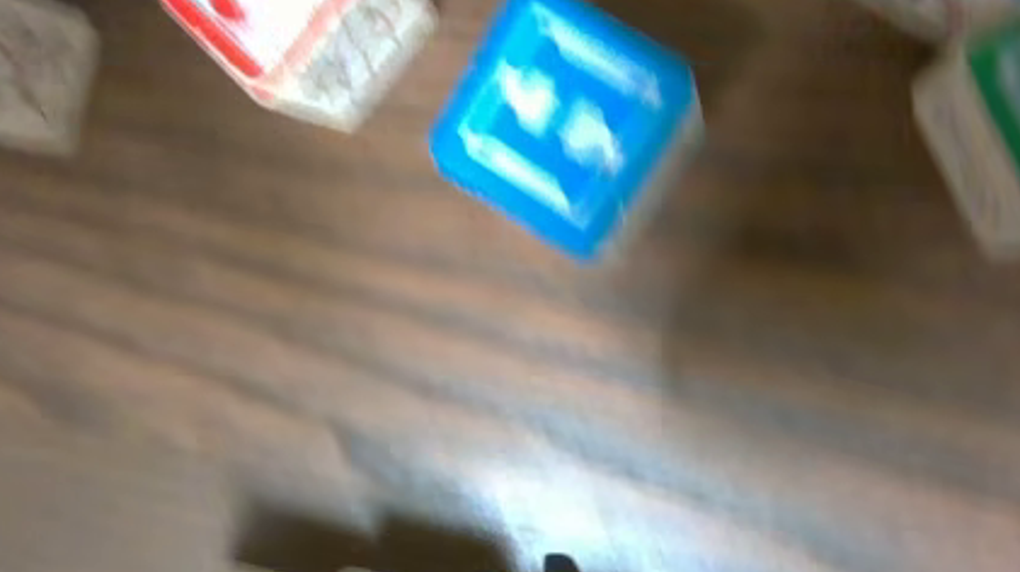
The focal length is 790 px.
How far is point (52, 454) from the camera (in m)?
0.187
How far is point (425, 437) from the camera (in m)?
0.159
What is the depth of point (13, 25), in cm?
15.2
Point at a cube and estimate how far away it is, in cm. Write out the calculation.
Position in the image: (568, 129)
Edge pixels: (514, 219), (629, 27)
Apparent span = √((629 - 514)² + (219 - 27)²) = 224 px
True span ≈ 3.1 cm
Depth = focal length · true span / apparent span = 790 · 3.1 / 224 = 10.9 cm
